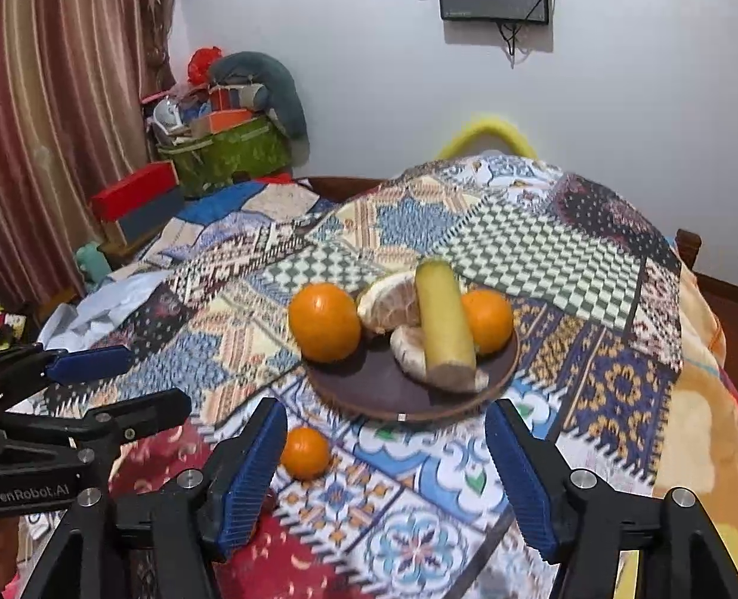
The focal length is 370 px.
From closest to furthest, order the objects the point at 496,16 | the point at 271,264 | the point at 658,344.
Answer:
the point at 658,344 < the point at 271,264 < the point at 496,16

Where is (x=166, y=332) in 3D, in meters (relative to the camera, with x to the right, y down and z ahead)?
(-0.254, 0.038, 0.413)

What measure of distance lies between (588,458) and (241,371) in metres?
0.298

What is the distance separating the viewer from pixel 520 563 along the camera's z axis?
16.4 cm

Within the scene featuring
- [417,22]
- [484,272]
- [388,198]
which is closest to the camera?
[484,272]

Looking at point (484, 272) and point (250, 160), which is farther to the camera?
point (250, 160)

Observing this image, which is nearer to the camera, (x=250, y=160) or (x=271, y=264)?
(x=271, y=264)

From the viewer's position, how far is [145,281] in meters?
0.728

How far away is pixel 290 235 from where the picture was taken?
525mm

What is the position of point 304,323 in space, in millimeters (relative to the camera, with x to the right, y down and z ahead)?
(-51, 18, 288)

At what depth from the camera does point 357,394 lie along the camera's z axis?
0.929 ft

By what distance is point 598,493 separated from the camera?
0.062 m

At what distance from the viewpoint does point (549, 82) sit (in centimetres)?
106.2

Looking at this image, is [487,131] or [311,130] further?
[311,130]

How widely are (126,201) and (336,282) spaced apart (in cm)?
92.2

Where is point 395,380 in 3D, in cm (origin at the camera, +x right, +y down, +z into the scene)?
(2.2, 6.7, 30.2)

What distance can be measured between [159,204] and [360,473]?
1129 mm

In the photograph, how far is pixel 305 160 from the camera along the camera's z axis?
1772mm

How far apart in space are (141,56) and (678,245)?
2.350 metres

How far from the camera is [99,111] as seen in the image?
1233 millimetres

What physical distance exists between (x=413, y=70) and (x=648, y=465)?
1.500 metres

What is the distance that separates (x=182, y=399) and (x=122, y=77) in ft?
6.408

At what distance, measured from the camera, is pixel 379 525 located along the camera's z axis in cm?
20.0
